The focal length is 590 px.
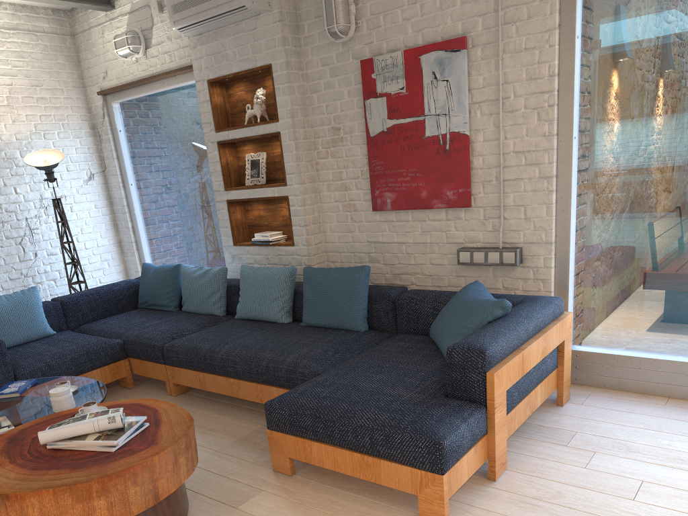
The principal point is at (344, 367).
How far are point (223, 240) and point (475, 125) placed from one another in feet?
7.59

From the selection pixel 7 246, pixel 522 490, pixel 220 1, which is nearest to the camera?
pixel 522 490

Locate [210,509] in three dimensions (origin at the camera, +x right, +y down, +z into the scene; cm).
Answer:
(-62, 66, 273)

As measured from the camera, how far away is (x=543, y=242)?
3.48 meters

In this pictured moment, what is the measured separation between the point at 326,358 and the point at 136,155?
3.60m

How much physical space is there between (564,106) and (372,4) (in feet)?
4.57

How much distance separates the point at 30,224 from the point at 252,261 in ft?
7.54

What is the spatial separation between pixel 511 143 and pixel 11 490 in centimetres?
308

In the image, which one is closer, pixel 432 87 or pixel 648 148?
pixel 648 148

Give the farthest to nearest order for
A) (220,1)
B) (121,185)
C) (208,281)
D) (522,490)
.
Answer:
(121,185), (208,281), (220,1), (522,490)

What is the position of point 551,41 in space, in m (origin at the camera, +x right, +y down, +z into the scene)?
(1.10, -1.73, 3.11)

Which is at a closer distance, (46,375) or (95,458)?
(95,458)

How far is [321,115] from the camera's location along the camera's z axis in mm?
4133

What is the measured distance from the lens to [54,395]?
2931 millimetres

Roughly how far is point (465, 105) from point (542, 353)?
1.58m

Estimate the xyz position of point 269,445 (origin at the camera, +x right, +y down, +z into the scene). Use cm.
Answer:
(-38, 39, 296)

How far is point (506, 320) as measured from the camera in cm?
290

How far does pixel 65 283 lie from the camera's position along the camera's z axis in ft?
18.9

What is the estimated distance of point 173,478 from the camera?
7.93 feet

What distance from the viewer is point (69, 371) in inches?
158

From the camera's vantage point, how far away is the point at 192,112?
5.03 metres

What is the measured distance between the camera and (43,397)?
3209mm

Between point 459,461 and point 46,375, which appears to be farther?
point 46,375
